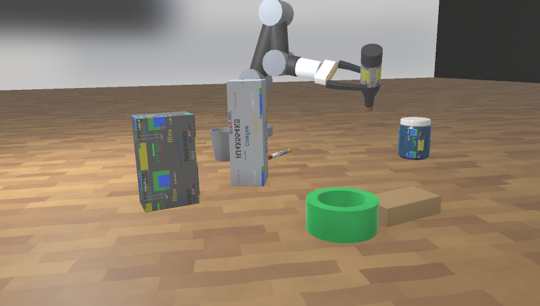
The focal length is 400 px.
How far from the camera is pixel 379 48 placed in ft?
3.692

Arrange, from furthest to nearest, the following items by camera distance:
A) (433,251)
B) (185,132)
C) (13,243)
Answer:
(185,132), (13,243), (433,251)

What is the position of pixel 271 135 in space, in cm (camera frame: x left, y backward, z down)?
(-0.6, -141.5, -6.3)

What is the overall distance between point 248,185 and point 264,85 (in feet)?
0.694

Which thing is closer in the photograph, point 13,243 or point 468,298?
point 468,298

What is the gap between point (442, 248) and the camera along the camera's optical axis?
0.540 m

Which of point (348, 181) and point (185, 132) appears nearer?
point (185, 132)

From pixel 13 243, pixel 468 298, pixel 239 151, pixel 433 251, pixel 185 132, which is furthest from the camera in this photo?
pixel 239 151

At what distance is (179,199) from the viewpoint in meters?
0.719

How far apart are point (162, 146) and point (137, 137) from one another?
1.72 inches

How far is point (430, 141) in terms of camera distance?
1020mm

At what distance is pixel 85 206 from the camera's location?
0.733m

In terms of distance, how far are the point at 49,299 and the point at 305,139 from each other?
0.972m

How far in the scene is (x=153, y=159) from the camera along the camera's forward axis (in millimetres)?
685

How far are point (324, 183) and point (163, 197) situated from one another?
1.098 feet

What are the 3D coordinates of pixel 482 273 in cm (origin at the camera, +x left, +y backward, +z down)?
(-25.5, -47.5, 14.4)

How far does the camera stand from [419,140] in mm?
1004

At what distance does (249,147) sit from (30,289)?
0.459 metres

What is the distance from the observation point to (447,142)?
1.227 meters

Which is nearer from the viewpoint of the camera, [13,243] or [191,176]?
[13,243]

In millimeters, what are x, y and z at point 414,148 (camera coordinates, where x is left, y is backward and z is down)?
(-369, -1011, -11)

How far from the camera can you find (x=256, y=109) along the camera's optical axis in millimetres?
797

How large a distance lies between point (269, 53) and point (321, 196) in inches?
30.65
